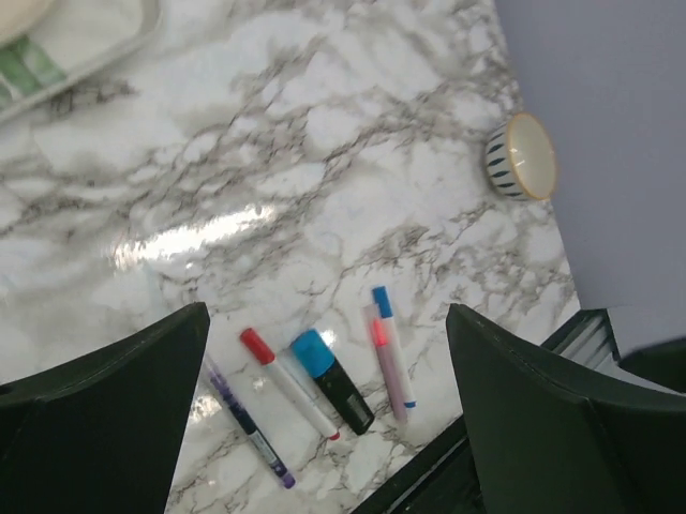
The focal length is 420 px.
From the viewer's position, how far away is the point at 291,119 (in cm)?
37.9

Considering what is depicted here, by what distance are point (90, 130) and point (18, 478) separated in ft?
0.91

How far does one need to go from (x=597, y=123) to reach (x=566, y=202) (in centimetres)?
12.7

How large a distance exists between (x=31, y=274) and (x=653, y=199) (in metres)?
0.73

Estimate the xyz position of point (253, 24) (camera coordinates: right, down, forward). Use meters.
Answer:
(-0.082, -0.211, 0.369)

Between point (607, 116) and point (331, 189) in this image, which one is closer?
point (331, 189)

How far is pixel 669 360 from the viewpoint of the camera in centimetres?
20.8

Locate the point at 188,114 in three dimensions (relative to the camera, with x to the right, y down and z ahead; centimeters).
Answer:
(-12.2, -11.4, 32.2)

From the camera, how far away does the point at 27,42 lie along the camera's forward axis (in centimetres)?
26.0

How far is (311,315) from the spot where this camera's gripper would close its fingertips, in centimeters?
21.9

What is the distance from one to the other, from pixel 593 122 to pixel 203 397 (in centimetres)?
64.8

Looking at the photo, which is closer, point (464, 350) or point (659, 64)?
point (464, 350)

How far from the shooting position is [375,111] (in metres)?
0.45

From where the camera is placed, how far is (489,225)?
0.54 meters

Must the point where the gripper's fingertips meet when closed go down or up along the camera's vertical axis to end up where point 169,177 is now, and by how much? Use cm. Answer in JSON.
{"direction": "up", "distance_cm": 8.1}

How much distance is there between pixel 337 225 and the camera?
39.4cm

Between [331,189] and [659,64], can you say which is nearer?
[331,189]

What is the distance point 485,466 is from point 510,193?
47.3cm

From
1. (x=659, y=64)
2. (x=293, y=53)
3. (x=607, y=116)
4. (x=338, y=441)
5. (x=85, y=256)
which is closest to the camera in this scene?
(x=85, y=256)

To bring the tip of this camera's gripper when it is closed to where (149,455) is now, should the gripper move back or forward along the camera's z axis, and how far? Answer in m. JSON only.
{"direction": "back", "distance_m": 0.044}

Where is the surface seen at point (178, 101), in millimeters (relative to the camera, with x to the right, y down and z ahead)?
(-128, -123, 319)

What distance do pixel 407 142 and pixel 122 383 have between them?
0.43 m

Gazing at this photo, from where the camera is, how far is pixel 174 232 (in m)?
0.30

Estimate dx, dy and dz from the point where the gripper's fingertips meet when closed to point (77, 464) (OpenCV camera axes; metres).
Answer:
(-0.044, 0.019, -0.072)

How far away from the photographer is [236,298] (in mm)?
327

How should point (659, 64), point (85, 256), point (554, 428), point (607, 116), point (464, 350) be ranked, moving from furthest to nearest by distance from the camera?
point (607, 116) → point (659, 64) → point (85, 256) → point (464, 350) → point (554, 428)

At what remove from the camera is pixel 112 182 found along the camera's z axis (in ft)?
0.93
